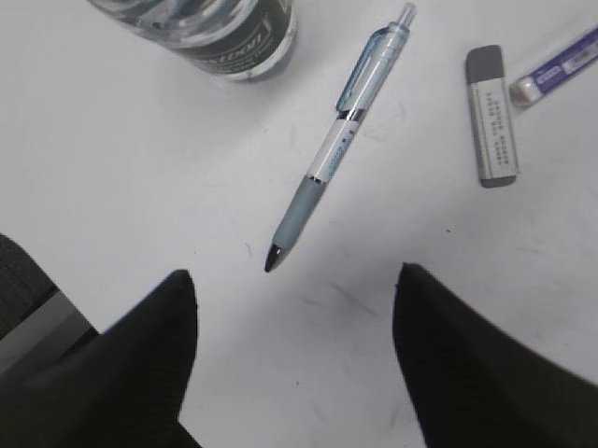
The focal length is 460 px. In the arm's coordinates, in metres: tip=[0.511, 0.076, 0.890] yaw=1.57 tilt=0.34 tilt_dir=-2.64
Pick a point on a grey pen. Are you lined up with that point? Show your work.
Grey pen: pixel (385, 46)
Spot straight below the gripper: (329, 228)
Error right in the image ≈ 0.026 m
Error up in the image ≈ 0.088 m
Image right, in the arm's axes = (cos(yaw), sin(yaw)) = (cos(1.57), sin(1.57)) = (0.001, 1.000)
Image up, in the arm's axes = (-sin(yaw), cos(yaw)) = (-1.000, 0.001)
Move = error right × image right + error up × image up = 0.026 × (0.001, 1.000) + 0.088 × (-1.000, 0.001) = (-0.088, 0.026) m
Target = tip + move = (0.511, 0.076) + (-0.088, 0.026) = (0.423, 0.102) m
Distance to move = √((-0.088)² + 0.026²) = 0.092 m
Lined up (within 0.02 m)? 0.092 ≥ 0.02, so no
